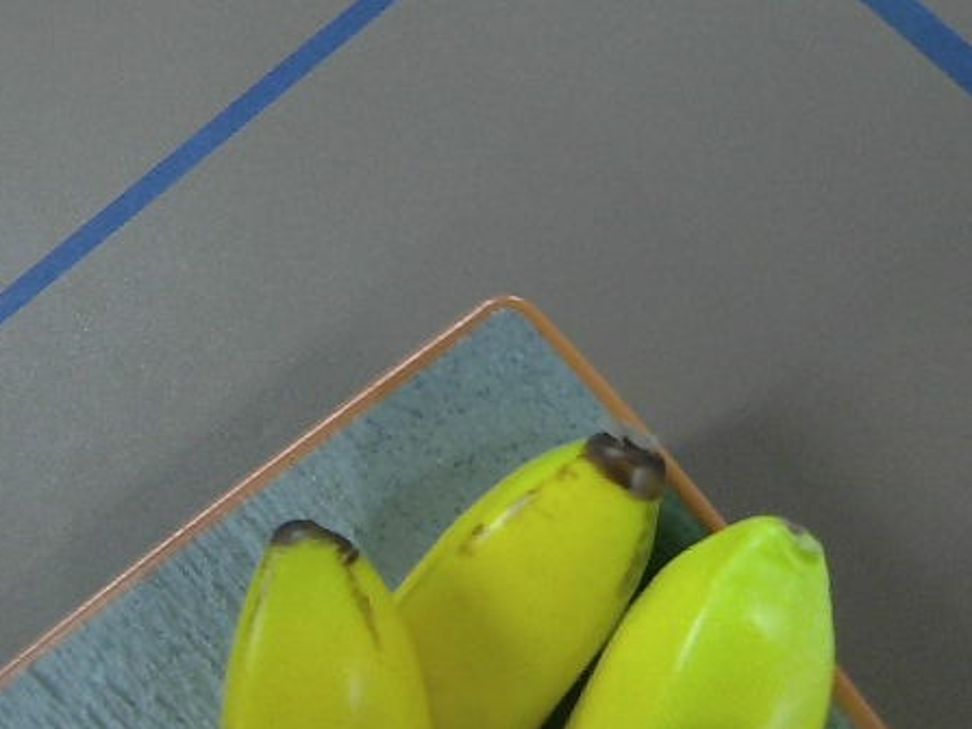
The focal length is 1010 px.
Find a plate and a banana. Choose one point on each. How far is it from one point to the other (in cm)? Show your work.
Plate: pixel (501, 388), depth ≈ 22.0 cm
Banana: pixel (320, 666), depth ≈ 16.2 cm
Gap in the image plane ≈ 4.8 cm
Depth gap = 22.0 - 16.2 = 5.8 cm
Straight-line distance = √(gap in the image plane² + depth gap²) = √(4.8² + 5.8²) = 7.5 cm
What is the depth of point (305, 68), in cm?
33.3
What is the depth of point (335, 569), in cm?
16.9
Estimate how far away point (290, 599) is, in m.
0.166
